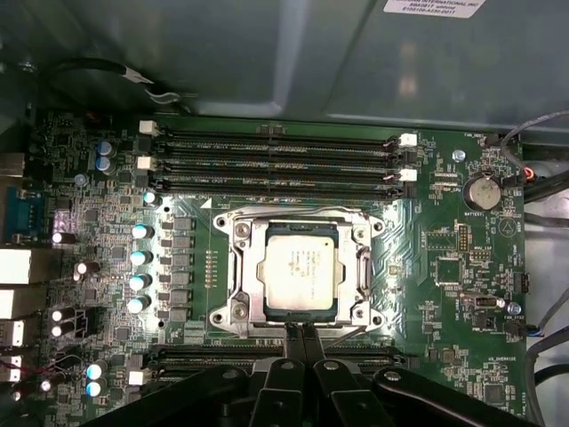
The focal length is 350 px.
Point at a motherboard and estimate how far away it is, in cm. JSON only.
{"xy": [202, 233], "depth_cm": 21.0}
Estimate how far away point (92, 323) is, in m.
0.20
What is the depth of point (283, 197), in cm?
21.3
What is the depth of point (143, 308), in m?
0.20
